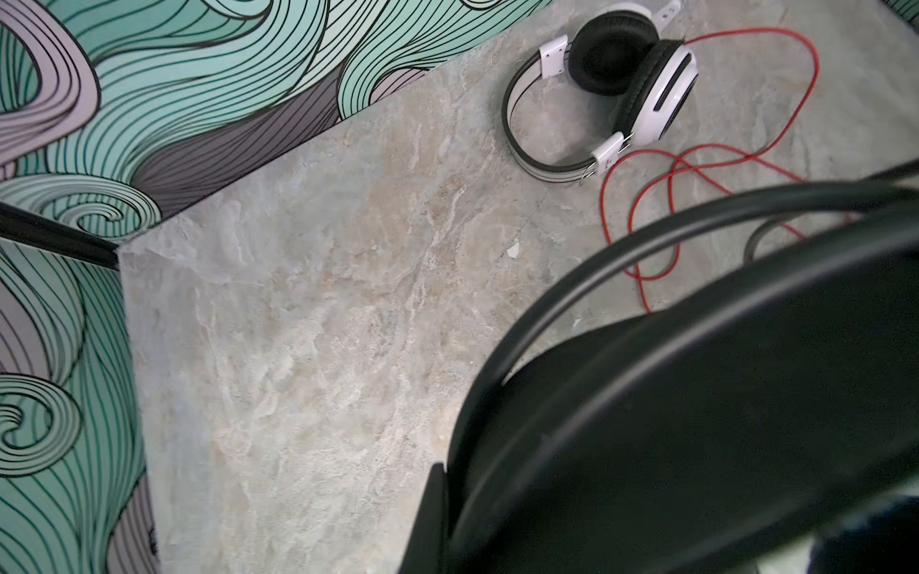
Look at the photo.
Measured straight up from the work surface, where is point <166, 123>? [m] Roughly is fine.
0.10
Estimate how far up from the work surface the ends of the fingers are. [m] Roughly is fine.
0.29
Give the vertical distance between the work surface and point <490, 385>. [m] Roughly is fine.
0.31
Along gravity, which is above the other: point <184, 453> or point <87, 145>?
point <87, 145>
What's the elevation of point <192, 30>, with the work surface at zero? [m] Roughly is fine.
0.16
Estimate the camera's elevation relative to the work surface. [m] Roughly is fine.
0.40
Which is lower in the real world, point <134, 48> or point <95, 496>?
point <95, 496>
